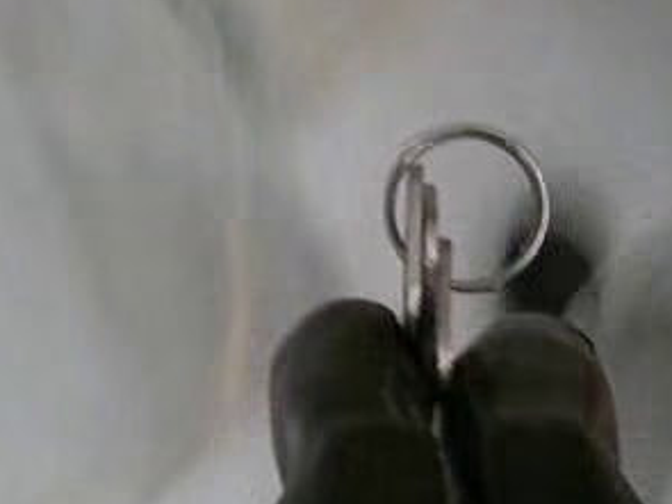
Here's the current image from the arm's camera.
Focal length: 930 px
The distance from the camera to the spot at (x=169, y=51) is 63.6 cm.
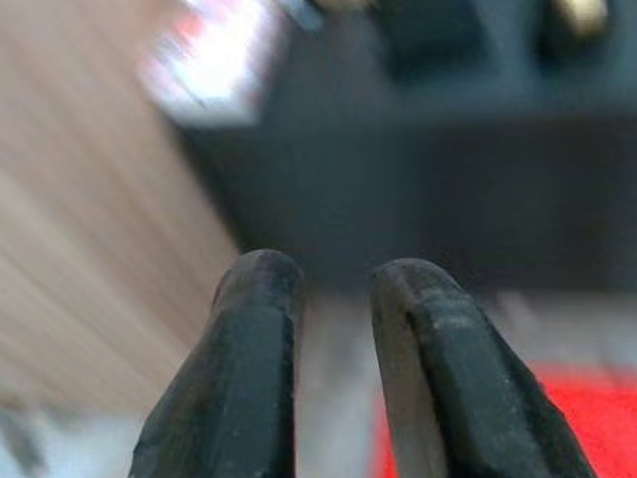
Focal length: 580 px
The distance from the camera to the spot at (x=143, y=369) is 70.1 cm.
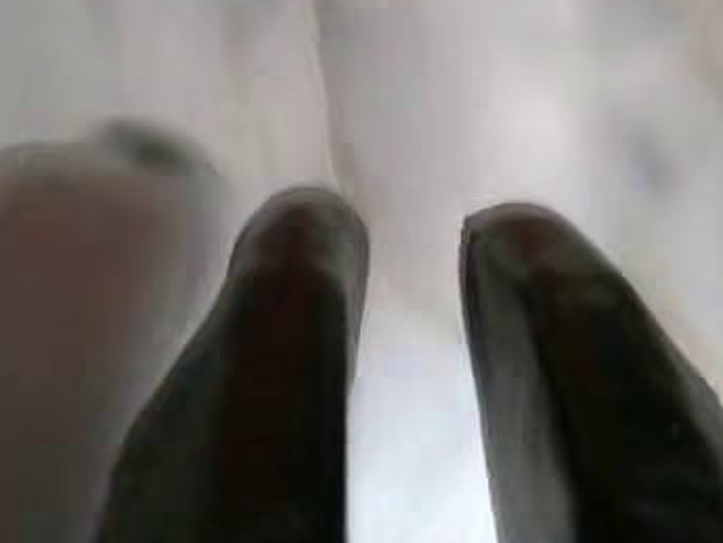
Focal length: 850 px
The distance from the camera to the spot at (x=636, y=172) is 59.4 cm.
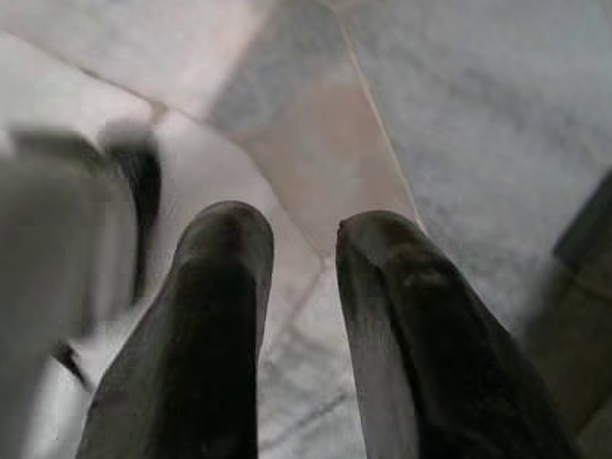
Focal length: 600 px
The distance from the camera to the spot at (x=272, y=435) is 68.5 cm.
